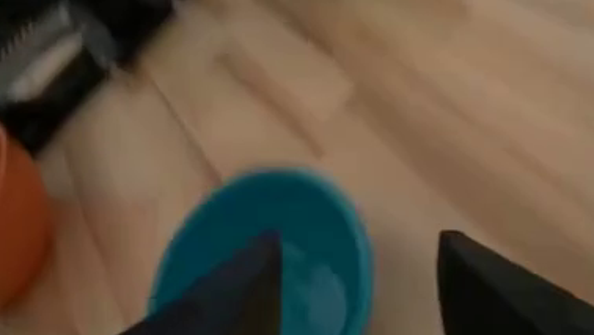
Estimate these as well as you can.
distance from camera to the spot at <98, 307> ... 17 inches
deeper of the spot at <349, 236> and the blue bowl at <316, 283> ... the blue bowl at <316, 283>
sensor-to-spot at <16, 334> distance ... 19 inches
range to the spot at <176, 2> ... 24 inches
